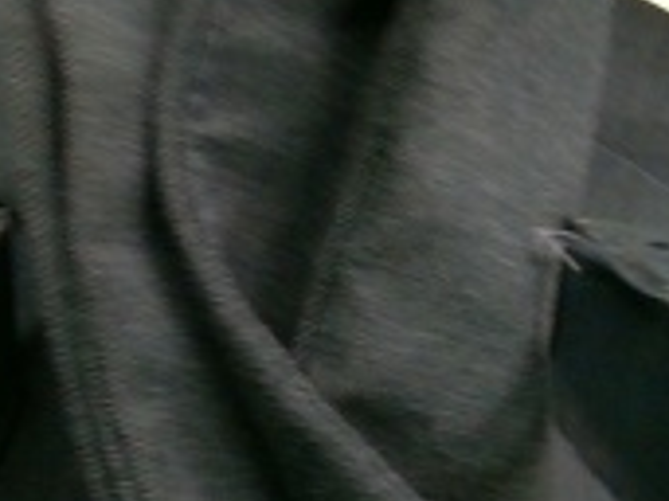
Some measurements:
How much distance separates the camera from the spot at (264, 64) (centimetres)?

9.8 cm.

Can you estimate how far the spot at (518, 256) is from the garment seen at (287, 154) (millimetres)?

27 mm.

